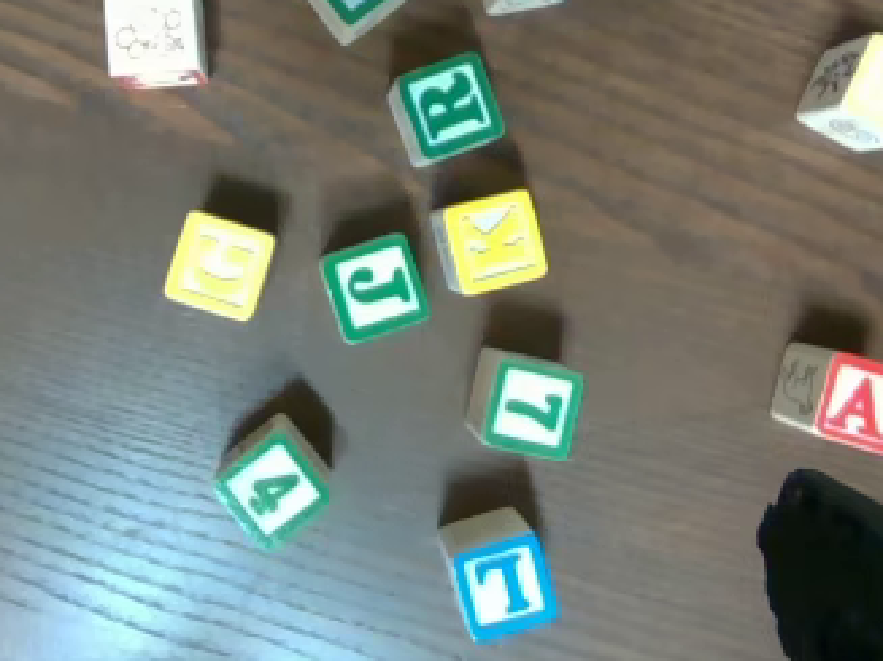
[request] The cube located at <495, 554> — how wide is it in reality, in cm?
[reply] 3.2 centimetres
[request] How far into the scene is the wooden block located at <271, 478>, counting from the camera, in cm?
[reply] 28.7 centimetres
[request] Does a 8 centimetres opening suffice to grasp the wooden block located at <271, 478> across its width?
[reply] yes
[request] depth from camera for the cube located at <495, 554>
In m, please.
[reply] 0.289 metres
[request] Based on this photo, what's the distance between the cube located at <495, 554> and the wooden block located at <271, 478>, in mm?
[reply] 78 millimetres
